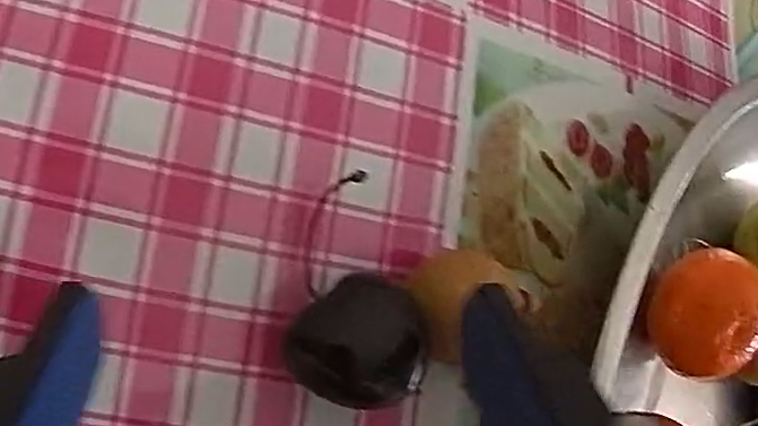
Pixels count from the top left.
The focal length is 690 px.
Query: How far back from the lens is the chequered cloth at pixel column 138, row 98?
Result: 14.2 centimeters, roughly.
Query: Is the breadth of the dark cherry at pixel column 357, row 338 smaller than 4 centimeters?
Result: Yes.
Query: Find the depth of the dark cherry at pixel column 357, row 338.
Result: The depth is 12.5 centimeters.
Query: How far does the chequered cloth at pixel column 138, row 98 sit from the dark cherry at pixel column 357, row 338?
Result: ~6.5 centimeters
